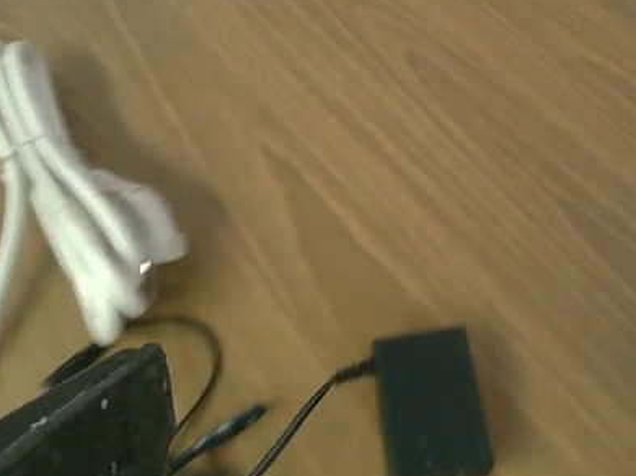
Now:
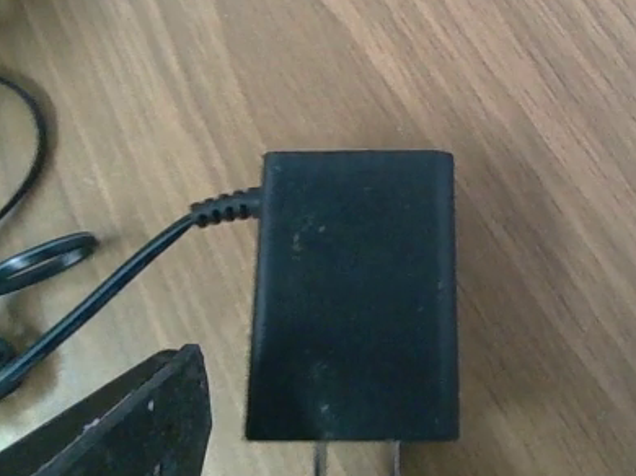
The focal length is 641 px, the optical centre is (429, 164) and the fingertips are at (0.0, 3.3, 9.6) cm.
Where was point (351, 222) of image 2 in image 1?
[424, 367]
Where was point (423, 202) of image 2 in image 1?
[457, 352]
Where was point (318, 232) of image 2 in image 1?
[408, 374]
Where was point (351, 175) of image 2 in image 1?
[419, 344]
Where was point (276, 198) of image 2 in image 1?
[384, 361]
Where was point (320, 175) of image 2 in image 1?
[403, 346]
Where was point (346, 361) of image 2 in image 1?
[436, 432]
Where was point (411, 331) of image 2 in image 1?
[465, 411]
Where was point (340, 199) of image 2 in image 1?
[416, 357]
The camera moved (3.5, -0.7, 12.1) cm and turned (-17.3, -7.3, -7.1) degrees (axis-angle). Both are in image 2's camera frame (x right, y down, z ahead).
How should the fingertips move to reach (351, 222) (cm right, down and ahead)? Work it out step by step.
Same point in image 1: (424, 367)
Lens distortion: small
With the camera's turn undone = (424, 367) rotated by (17.3, 7.3, 7.1) degrees = (492, 171)
Parallax in x = 492 − 351 = 141 px
Pixels from centre = 492 − 429 = 63 px
Depth = (focal length × move right − pixels from centre × move ahead) ÷ parallax = (641 × 3.5 − 63 × 12.1) ÷ 141 = (2243.5 − 762.3) ÷ 141 = 1481.2 ÷ 141 = 10.5 cm
Right of the camera = (x − centre x) × depth ÷ focal length = (351 − 429) × 10.5 ÷ 641 = -1.3 cm
Down from the camera = (y − centre y) × depth ÷ focal length = (222 − 164) × 10.5 ÷ 641 = 1.0 cm
From the fingertips = (right, down, depth) − fingertips = (-1.3, 1.0, 10.5) − (0.0, 3.3, 9.6) = (-1.3, -2.3, 0.9) cm
Between the fingers? no
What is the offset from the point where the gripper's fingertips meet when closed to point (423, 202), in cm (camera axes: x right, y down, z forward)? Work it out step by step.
Same point in image 1: (457, 352)
Lens distortion: small
With the camera's turn undone = (457, 352) rotated by (17.3, 7.3, 7.1) degrees = (526, 161)
Parallax in x = 526 − 423 = 103 px
Pixels from centre = 526 − 429 = 97 px
Depth = (focal length × move right − pixels from centre × move ahead) ÷ parallax = (641 × 3.5 − 97 × 12.1) ÷ 103 = (2243.5 − 1173.7) ÷ 103 = 1069.8 ÷ 103 = 10.4 cm
Right of the camera = (x − centre x) × depth ÷ focal length = (423 − 429) × 10.4 ÷ 641 = -0.1 cm
Down from the camera = (y − centre y) × depth ÷ focal length = (202 − 164) × 10.4 ÷ 641 = 0.6 cm
From the fingertips = (right, down, depth) − fingertips = (-0.1, 0.6, 10.4) − (0.0, 3.3, 9.6) = (-0.1, -2.7, 0.8) cm
Between the fingers? no
